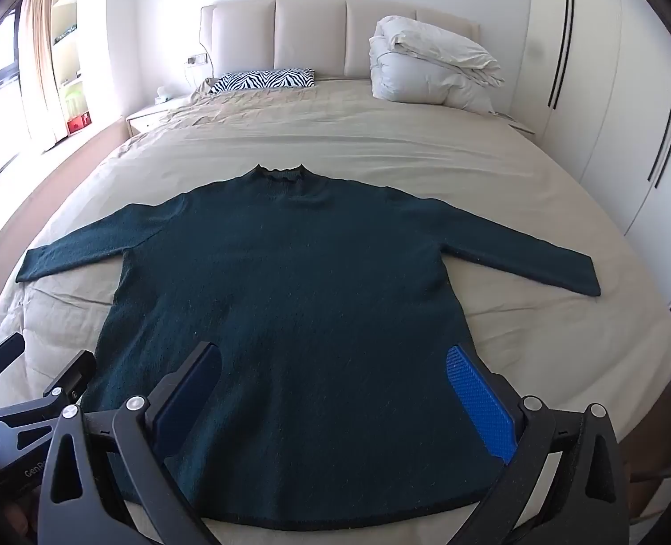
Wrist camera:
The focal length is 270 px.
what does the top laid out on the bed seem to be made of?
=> soft knit fabric
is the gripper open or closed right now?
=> it's open
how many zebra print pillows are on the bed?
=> there's one zebra print pillow.
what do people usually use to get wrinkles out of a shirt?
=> an iron
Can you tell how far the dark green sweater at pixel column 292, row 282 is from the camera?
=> 15.7 inches
